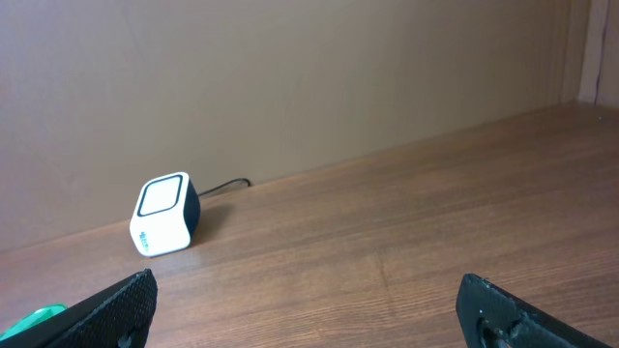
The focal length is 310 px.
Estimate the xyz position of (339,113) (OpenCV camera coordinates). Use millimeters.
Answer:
(62, -111, 589)

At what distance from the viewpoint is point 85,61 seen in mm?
529

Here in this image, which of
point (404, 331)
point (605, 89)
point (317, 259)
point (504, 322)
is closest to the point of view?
point (504, 322)

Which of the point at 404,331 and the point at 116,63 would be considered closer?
the point at 404,331

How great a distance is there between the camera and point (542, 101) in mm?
598

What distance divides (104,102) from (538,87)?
80.2 cm

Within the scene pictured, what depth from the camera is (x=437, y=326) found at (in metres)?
0.270

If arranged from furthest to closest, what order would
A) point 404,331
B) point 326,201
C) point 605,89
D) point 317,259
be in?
point 605,89 > point 326,201 > point 317,259 > point 404,331

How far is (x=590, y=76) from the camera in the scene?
56.8 centimetres

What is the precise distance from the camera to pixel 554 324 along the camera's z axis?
2.51 inches

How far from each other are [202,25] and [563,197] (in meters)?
0.569

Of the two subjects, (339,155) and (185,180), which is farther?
(339,155)

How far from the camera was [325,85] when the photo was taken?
0.567 metres

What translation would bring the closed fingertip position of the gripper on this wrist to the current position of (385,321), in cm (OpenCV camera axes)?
(7.3, 10.2, 19.2)

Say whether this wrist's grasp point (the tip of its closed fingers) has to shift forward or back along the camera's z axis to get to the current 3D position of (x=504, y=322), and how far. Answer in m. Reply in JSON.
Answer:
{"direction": "back", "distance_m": 0.022}

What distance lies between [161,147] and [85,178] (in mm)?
172

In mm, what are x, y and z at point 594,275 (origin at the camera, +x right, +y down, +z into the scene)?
(252, 91, 273)

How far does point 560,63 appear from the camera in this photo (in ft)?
1.871

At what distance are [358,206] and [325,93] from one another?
0.224m

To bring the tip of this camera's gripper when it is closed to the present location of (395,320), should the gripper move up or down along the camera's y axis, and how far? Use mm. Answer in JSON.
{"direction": "down", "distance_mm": 100}

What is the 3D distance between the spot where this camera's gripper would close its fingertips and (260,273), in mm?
319

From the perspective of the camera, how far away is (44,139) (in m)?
0.583

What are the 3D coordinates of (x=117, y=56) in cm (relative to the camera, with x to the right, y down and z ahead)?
(-32.1, -19.8, 52.8)

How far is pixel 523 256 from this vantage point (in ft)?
1.017

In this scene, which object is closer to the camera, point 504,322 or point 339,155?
point 504,322

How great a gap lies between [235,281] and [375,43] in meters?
0.442

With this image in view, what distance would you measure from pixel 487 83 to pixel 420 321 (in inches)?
19.09
